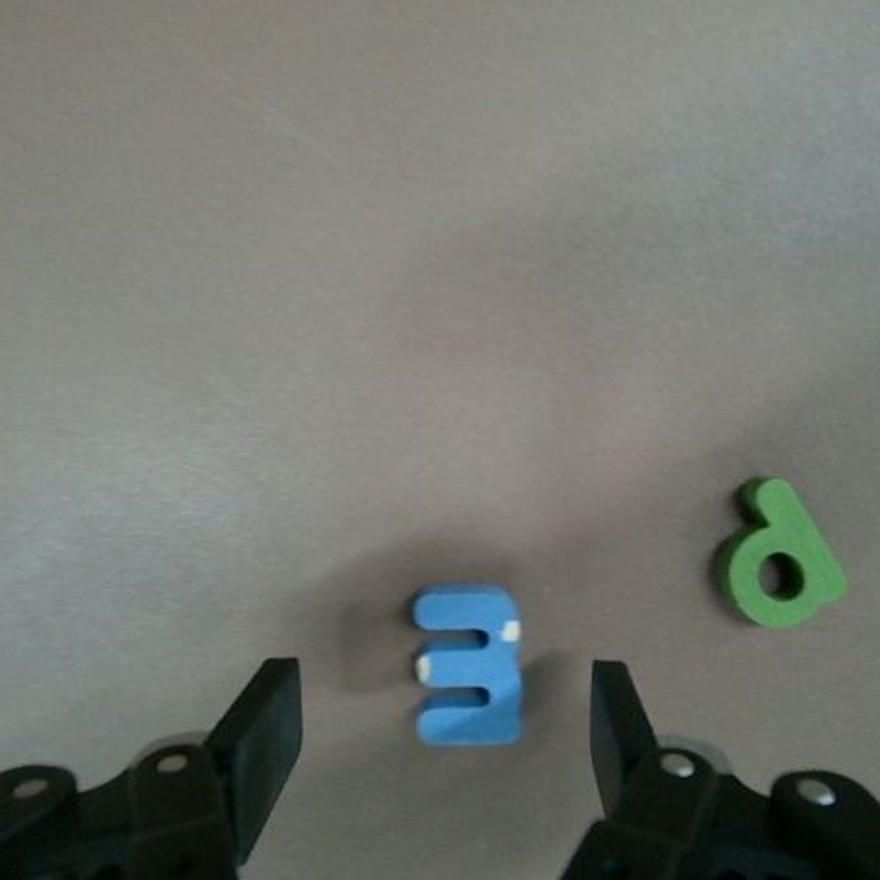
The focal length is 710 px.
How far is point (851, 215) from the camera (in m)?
0.16
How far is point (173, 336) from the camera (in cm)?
16.2
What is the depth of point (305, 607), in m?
0.17
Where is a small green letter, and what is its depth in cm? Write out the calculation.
Pixel: (781, 532)
Edges: (722, 585), (815, 526)
Span in pixels = sqrt((815 - 722)^2 + (585 - 526)^2) = 110 px
Physical span ≈ 2.5 cm
Distance from the camera = focal length * physical span / span in pixels = 710 * 2.5 / 110 = 16.1 cm
